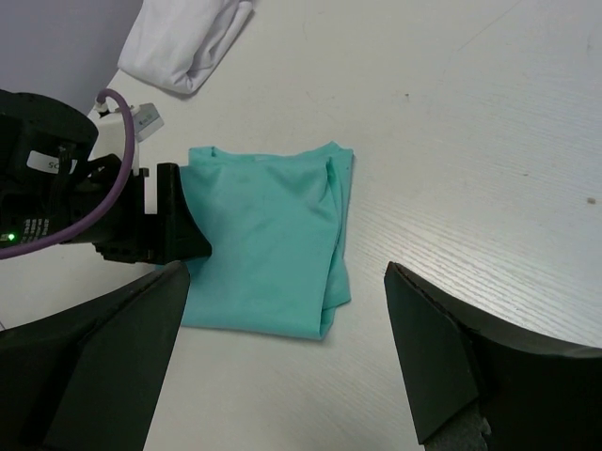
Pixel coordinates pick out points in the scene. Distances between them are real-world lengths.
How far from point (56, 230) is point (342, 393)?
28.1cm

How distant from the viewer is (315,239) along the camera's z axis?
0.39m

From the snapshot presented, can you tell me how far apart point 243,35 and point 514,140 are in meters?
0.41

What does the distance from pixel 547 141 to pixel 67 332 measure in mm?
401

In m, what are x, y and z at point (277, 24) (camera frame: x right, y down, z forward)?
(-0.034, -0.298, 0.527)

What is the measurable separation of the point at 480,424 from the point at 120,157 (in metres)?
0.33

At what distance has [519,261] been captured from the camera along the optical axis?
32.0 centimetres

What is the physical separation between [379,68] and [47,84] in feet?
1.82

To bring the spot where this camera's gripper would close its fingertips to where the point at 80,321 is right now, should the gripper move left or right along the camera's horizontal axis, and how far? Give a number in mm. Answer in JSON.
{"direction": "left", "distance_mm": 44}

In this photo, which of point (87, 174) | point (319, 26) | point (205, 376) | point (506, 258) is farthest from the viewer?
point (319, 26)

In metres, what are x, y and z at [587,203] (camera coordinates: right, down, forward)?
(0.247, -0.024, 0.315)

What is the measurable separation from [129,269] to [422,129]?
0.40 m

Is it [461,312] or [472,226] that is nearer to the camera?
[461,312]

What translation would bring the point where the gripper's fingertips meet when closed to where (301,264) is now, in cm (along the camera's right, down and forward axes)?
(0.6, 1.8, 23.8)

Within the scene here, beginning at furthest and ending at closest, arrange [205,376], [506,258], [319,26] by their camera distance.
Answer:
[319,26] > [205,376] > [506,258]

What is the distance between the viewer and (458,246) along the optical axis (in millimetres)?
343

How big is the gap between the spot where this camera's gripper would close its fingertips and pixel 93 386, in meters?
0.08

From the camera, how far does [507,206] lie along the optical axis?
33.8cm

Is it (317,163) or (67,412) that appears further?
(317,163)

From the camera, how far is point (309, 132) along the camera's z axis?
0.45m

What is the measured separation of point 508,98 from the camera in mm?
369

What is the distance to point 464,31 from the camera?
412 mm

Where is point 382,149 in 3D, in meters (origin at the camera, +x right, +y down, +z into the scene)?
(0.089, -0.089, 0.403)

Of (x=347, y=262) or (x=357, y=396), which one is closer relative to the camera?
(x=357, y=396)

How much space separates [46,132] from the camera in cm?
24.7

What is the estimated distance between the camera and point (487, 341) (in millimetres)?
73

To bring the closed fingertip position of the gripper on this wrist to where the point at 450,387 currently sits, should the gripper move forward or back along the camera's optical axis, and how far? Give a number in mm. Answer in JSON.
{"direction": "back", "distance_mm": 62}
